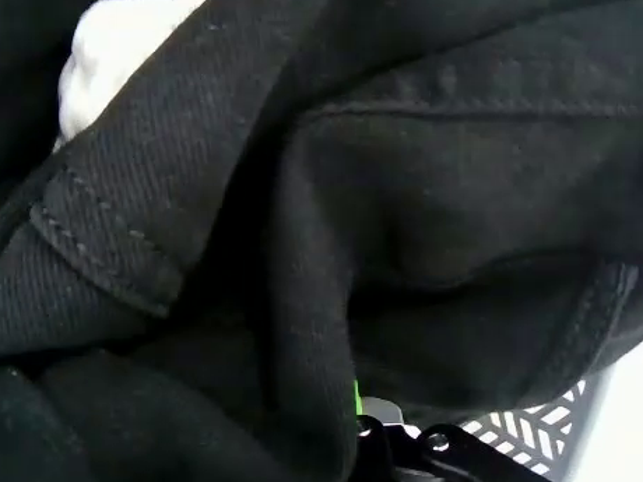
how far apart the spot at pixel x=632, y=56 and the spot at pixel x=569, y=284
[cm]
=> roughly 6.1 cm
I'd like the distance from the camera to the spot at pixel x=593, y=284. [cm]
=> roughly 12.1 cm
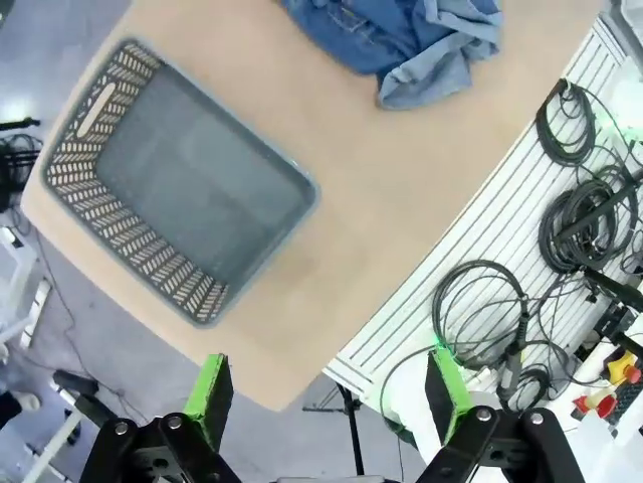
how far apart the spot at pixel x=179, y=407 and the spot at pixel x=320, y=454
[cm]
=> roughly 76.1 cm
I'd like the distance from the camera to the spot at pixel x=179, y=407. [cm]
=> roughly 154.1 cm
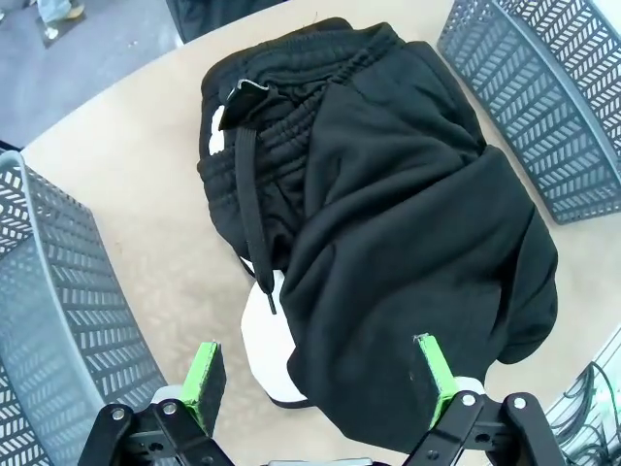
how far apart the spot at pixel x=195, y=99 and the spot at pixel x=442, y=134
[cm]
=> roughly 26.5 cm
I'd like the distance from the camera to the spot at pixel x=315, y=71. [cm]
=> roughly 21.5 cm
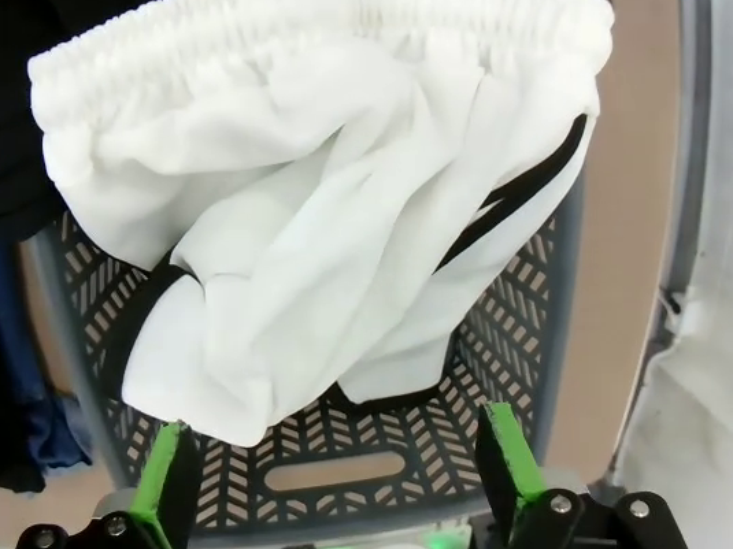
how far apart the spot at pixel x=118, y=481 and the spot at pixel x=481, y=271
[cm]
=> roughly 20.6 cm
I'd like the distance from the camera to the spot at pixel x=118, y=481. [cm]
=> roughly 20.7 cm
